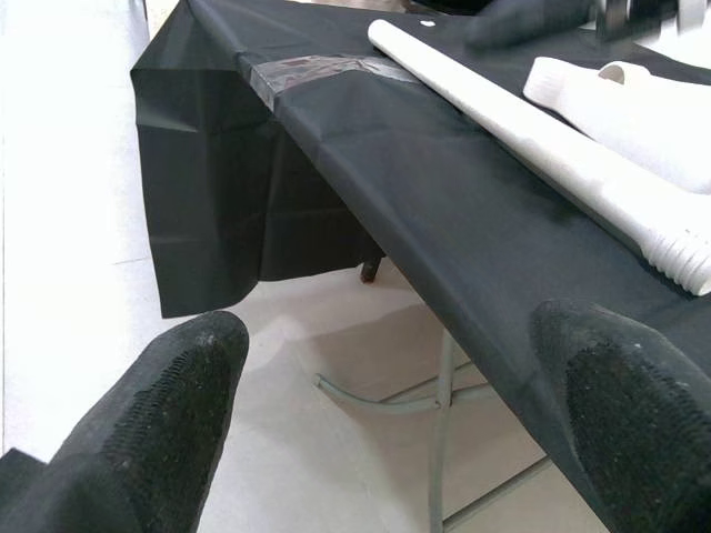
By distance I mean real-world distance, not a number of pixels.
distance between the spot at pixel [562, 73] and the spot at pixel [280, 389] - 74.1 centimeters
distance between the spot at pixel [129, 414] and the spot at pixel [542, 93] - 46.2 centimeters
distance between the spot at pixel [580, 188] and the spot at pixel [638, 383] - 26.3 centimeters
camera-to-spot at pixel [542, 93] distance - 43.2 centimeters
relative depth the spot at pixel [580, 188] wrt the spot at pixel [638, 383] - 23.1 centimeters
